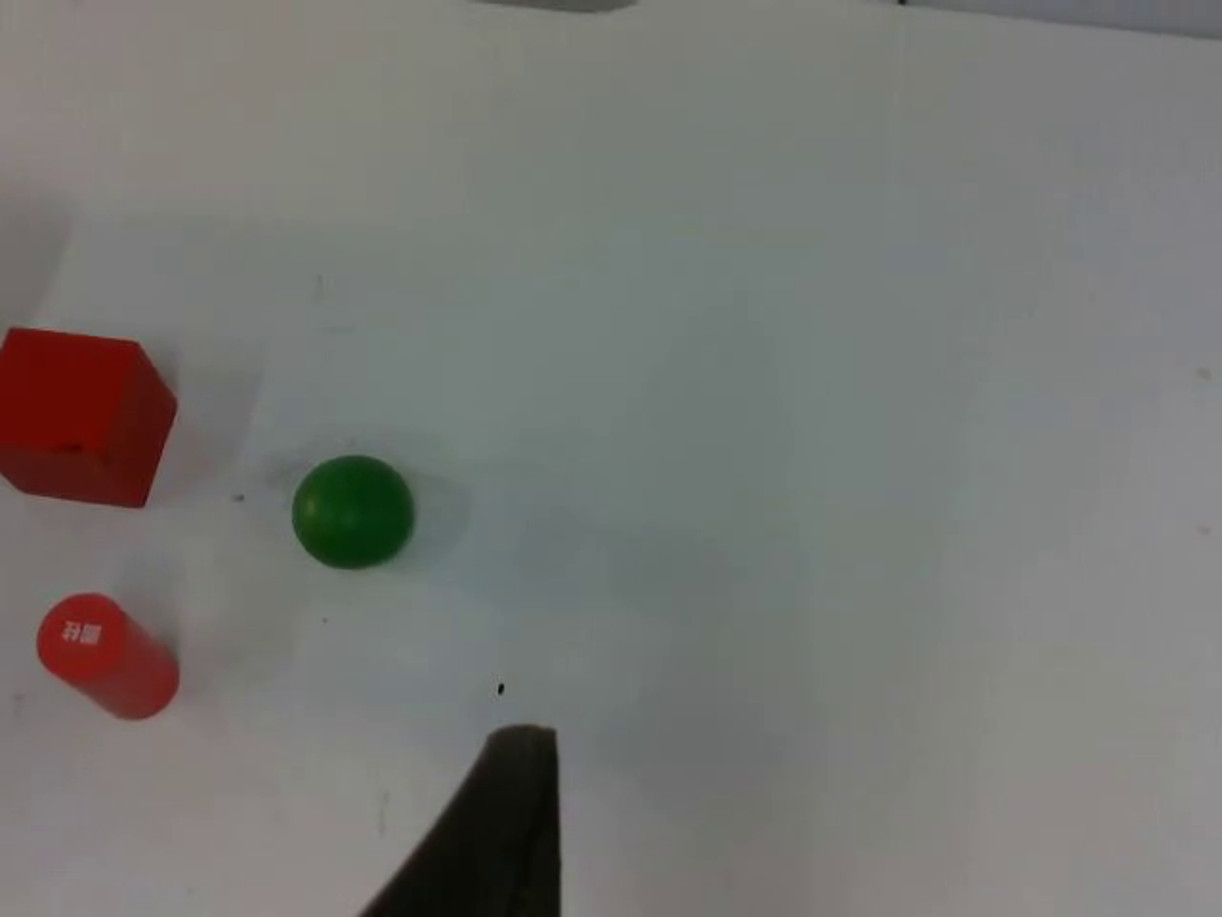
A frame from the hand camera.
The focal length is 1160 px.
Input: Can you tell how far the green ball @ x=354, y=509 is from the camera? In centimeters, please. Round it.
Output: 42 centimeters
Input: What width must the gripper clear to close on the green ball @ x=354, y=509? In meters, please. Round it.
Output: 0.04 meters
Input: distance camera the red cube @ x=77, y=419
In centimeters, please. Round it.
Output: 42 centimeters
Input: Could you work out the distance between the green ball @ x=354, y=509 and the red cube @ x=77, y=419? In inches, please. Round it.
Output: 4 inches
